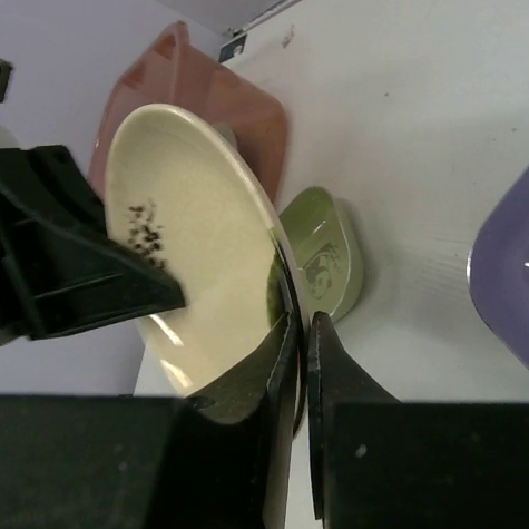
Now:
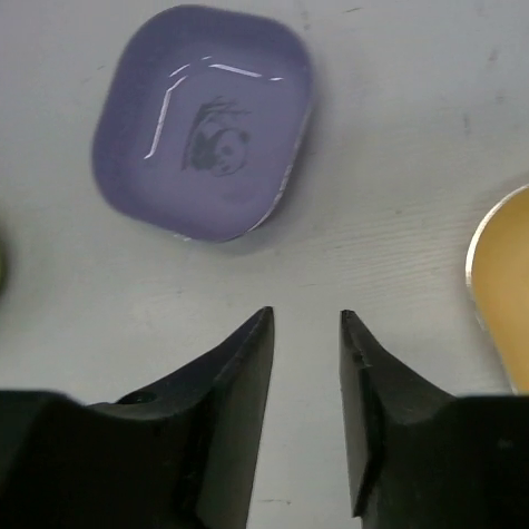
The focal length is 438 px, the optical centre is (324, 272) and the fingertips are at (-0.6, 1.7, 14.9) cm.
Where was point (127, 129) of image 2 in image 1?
[518, 224]
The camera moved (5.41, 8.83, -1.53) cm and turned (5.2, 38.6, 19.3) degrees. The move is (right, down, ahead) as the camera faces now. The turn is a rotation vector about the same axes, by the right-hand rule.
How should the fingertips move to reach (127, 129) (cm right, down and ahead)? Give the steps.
Match in image 1: (518, 224)
Lens distortion: small
With the camera's turn undone = (518, 224) rotated by (-5.2, -38.6, -19.3) degrees = (195, 257)
Shift in y = 257 − 129 = 128 px
Pixels from centre = 257 − 272 = -15 px
Depth = (focal length × move down − pixels from centre × move ahead) ÷ shift = (438 × 8.83 − (-15) × (-1.53)) ÷ 128 = (3867.54 − 22.95) ÷ 128 = 3844.59 ÷ 128 = 30.0 cm
Right of the camera ≈ -13.7 cm
Down from the camera ≈ -10.0 cm
From the fingertips = (right, down, depth) − fingertips = (-13.7, -10.0, 30.0) − (-0.6, 1.7, 14.9) = (-13.1, -11.7, 15.1) cm
Is that point where the fingertips would close? no
